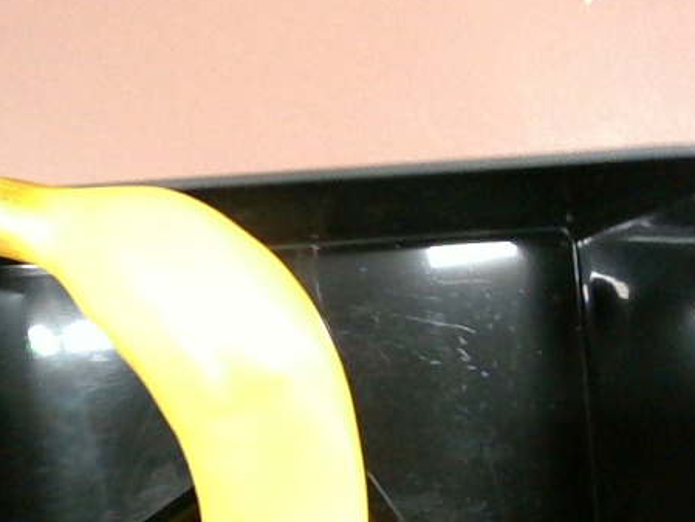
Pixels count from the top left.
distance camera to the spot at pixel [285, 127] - 0.282 meters
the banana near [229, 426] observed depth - 0.102 meters
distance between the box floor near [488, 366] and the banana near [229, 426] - 0.192 meters
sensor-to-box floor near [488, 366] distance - 0.273 meters
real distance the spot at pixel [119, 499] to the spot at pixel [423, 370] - 0.150 meters
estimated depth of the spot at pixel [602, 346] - 0.265 meters
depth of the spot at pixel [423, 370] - 0.272 meters
